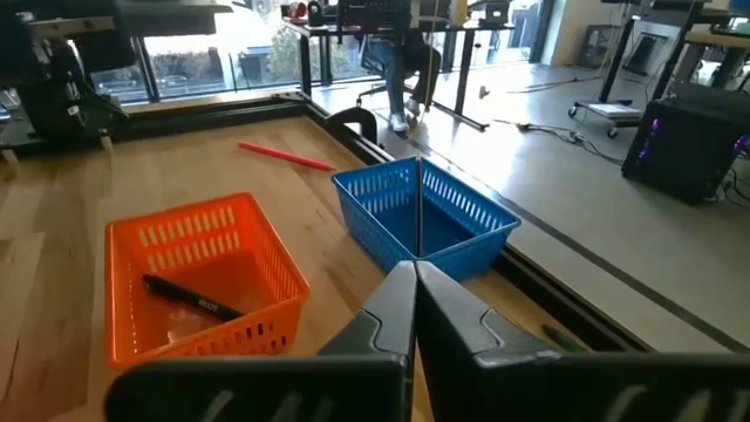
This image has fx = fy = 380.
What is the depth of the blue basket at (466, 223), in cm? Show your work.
Actual size: about 16.8 cm
Edge pixels: (340, 173), (487, 266)
Size in pixels = sqrt((487 - 340)^2 + (266 - 173)^2) = 174 px
Depth = focal length * actual size / size in pixels = 380 * 16.8 / 174 = 36.7 cm
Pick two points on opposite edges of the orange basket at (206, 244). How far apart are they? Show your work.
Actual size: about 11.9 cm
Edge pixels: (107, 289), (298, 269)
Size in pixels = sqrt((298 - 107)^2 + (289 - 269)^2) = 192 px
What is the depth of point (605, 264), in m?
1.690
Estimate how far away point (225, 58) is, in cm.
306.9
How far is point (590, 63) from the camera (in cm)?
507.5
